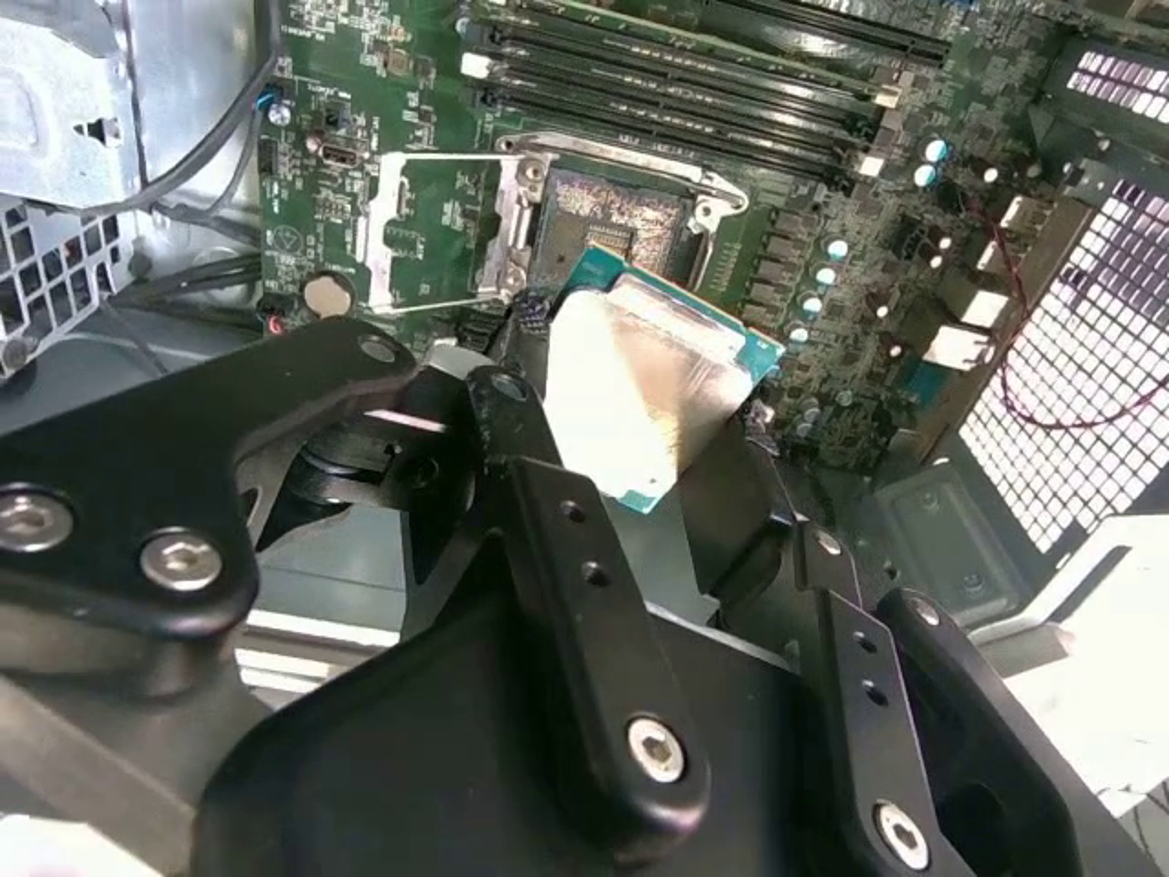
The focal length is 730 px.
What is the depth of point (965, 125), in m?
0.272
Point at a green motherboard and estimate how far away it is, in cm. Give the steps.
Pixel: (773, 154)
Edge pixels: (265, 235), (978, 235)
Size in the image = 978 - 265 = 713 px
Real size ≈ 29.6 cm
Distance = focal length * real size / size in the image = 730 * 29.6 / 713 = 30.3 cm
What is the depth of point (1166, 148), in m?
0.205
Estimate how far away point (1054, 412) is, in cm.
25.7
